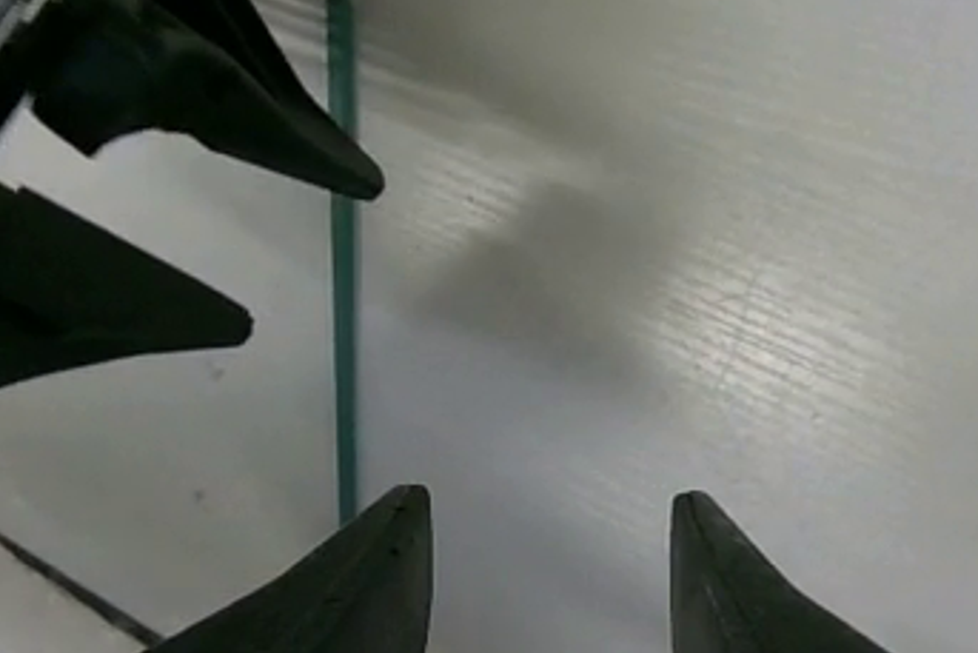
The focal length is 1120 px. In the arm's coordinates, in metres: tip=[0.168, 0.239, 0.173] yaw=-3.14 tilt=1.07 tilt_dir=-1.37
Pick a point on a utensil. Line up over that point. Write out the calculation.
Utensil: pixel (340, 269)
Spot straight below the gripper: (779, 536)
Offset right in the image ~ -0.135 m
Offset up in the image ~ 0.083 m
Image right, in the arm's axes = (cos(yaw), sin(yaw)) = (cos(-3.14), sin(-3.14)) = (-1.000, -0.002)
Image up, in the arm's axes = (-sin(yaw), cos(yaw)) = (0.002, -1.000)
Move = offset right * image right + offset up * image up = -0.135 * (-1.000, -0.002) + 0.083 * (0.002, -1.000) = (0.135, -0.083) m
Target = tip + move = (0.168, 0.239) + (0.135, -0.083) = (0.303, 0.156) m
Length of the move = sqrt(0.135**2 + (-0.083)**2) = 0.158 m
Lined up before moving (within 0.02 m)? 0.158 >= 0.02, so no
